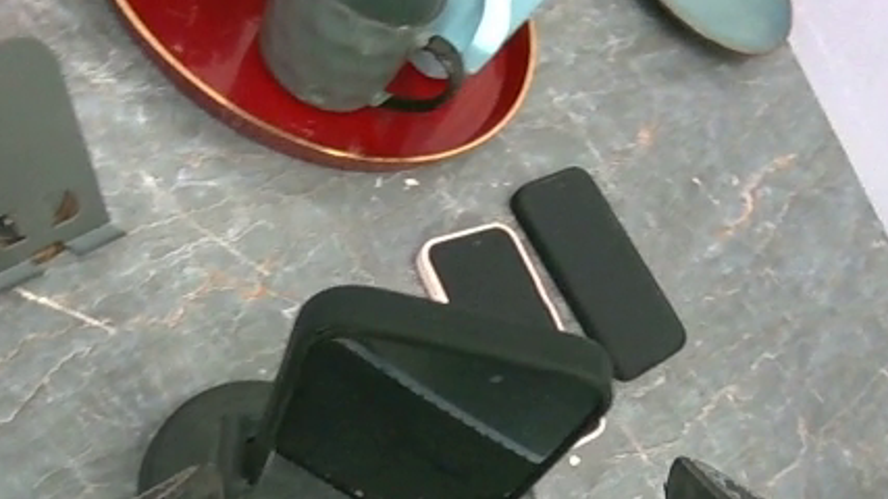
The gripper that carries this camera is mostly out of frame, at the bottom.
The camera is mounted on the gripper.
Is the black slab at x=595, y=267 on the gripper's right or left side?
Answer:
Right.
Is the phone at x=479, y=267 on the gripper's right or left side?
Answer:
Right.
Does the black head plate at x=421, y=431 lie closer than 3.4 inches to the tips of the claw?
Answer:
Yes.
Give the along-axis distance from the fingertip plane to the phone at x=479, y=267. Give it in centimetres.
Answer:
Approx. 29.3 centimetres.
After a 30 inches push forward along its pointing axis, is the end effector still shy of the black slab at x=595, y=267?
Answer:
No.
